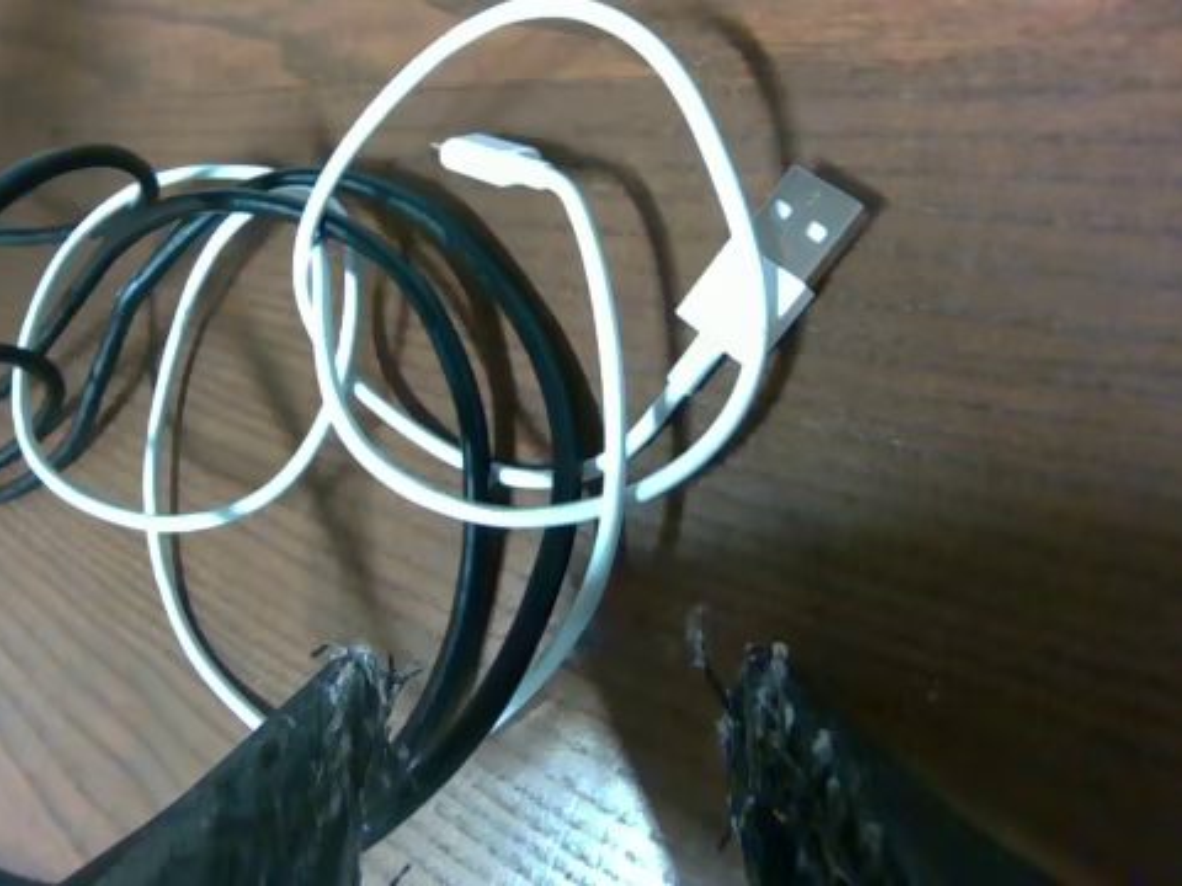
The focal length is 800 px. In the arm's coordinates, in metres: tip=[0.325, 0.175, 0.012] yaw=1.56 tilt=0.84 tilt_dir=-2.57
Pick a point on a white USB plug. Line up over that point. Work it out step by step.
White USB plug: pixel (804, 235)
Where the gripper would land: (621, 716)
Error right in the picture: about 0.031 m
Error up in the picture: about 0.063 m
Picture right, in the arm's axes = (cos(yaw), sin(yaw)) = (cos(1.56), sin(1.56)) = (0.011, 1.000)
Picture up, in the arm's axes = (-sin(yaw), cos(yaw)) = (-1.000, 0.011)
Move = error right * picture right + error up * picture up = 0.031 * (0.011, 1.000) + 0.063 * (-1.000, 0.011) = (-0.063, 0.032) m
Goal = tip + move = (0.325, 0.175) + (-0.063, 0.032) = (0.262, 0.207) m
Length of the move = sqrt((-0.063)^2 + 0.032^2) = 0.071 m
Lined up already (within 0.02 m)? 0.071 >= 0.02, so no
